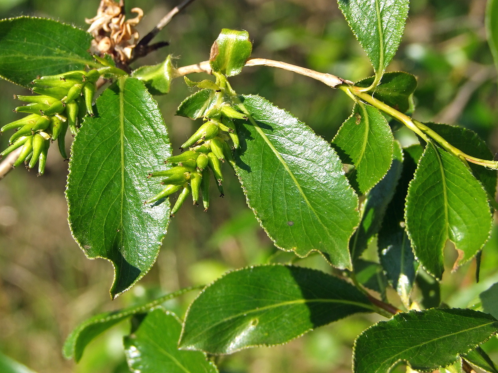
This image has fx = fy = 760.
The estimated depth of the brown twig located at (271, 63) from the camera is 15.6 centimetres.
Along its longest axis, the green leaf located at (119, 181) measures 4.2 centimetres.
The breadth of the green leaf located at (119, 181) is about 1.8 centimetres.
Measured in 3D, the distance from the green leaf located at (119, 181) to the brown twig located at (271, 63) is 3.9 centimetres.
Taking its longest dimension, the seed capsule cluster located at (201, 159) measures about 2.4 centimetres.
